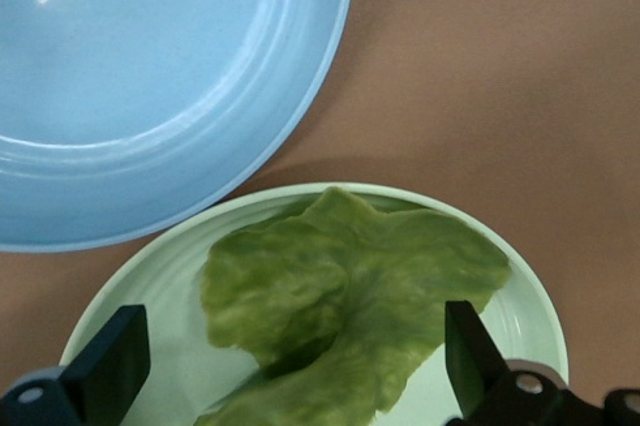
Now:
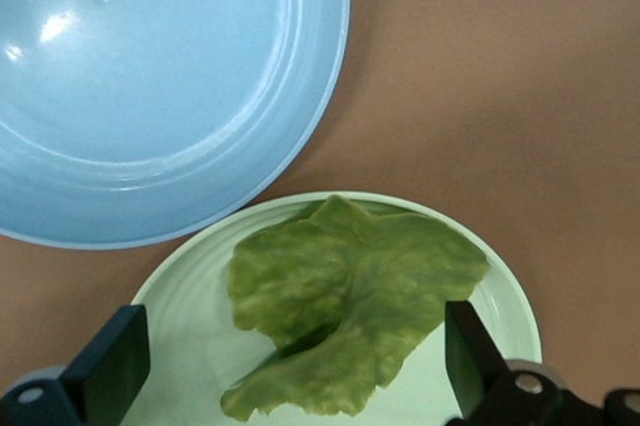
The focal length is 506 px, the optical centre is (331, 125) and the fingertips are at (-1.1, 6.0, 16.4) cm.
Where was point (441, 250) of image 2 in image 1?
[454, 252]
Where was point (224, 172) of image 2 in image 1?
[198, 158]
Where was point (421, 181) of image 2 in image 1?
[432, 172]
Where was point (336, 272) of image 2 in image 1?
[332, 278]
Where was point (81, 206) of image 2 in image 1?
[19, 199]
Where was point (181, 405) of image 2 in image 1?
out of view
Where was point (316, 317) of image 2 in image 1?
[306, 330]
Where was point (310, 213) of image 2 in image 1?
[303, 208]
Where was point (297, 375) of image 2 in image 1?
[284, 401]
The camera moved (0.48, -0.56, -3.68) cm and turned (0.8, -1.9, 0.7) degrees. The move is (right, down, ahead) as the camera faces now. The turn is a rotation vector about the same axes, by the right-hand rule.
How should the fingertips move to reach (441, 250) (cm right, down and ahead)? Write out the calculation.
Match in image 1: (454, 252)
Lens distortion: small
With the camera's turn undone = (454, 252) rotated by (-0.8, 1.9, -0.7) degrees = (474, 259)
Disparity in x = 474 - 441 = 33 px
Pixels from centre = 474 - 331 = 143 px
Depth = (focal length * move right - pixels from centre * move ahead) / disparity = (506 * 0.48 - 143 * (-3.68)) / 33 = (242.88 - (-526.24)) / 33 = 769.12 / 33 = 23.3 cm
Right of the camera = (x - centre x) * depth / focal length = (441 - 331) * 23.3 / 506 = 5.1 cm
Down from the camera = (y - centre y) * depth / focal length = (250 - 125) * 23.3 / 506 = 5.8 cm
Offset = (right, down, depth) - fingertips = (5.1, 5.8, 23.3) - (-1.1, 6.0, 16.4) = (6.2, -0.2, 6.9) cm
Between the fingers? no
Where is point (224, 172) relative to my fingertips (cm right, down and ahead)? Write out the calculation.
Match in image 1: (198, 158)
Lens distortion: small
With the camera's turn undone = (198, 158) rotated by (-0.8, 1.9, -0.7) degrees = (216, 166)
Disparity in x = 216 - 224 = -8 px, too small to triangulate
Depth by eye ~ 21.3 cm
Right of the camera = (x - centre x) * depth / focal length = (224 - 331) * 21.3 / 506 = -4.5 cm
Down from the camera = (y - centre y) * depth / focal length = (172 - 125) * 21.3 / 506 = 2.0 cm
Offset = (right, down, depth) - fingertips = (-4.5, 2.0, 21.3) - (-1.1, 6.0, 16.4) = (-3.4, -4.0, 4.9) cm
Between the fingers? no
